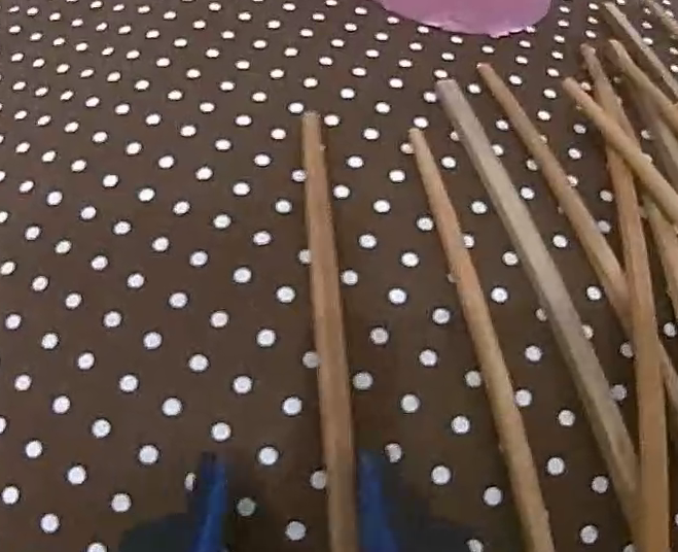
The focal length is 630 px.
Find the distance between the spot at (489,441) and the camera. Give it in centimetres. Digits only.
13.4

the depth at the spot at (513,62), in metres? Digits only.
0.206

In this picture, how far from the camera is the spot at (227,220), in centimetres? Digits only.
16.4

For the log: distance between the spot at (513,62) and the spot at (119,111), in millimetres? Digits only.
132

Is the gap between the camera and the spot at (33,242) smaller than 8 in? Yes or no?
Yes

